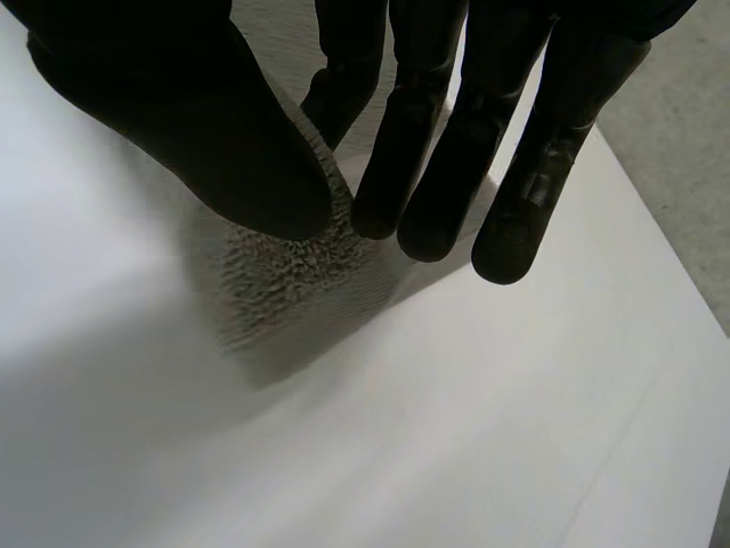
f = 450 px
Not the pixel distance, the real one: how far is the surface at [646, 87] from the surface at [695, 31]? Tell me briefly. 0.073 m
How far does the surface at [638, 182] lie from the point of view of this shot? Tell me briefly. The camera is 0.623 m from the surface at [638, 182].
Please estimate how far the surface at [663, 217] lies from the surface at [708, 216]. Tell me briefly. I get 0.051 m.
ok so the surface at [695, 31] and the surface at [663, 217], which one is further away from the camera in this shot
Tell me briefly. The surface at [663, 217] lies farther out.
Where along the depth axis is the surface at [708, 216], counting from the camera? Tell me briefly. Somewhere near 0.580 m.
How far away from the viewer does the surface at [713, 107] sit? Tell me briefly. Depth: 0.543 m.
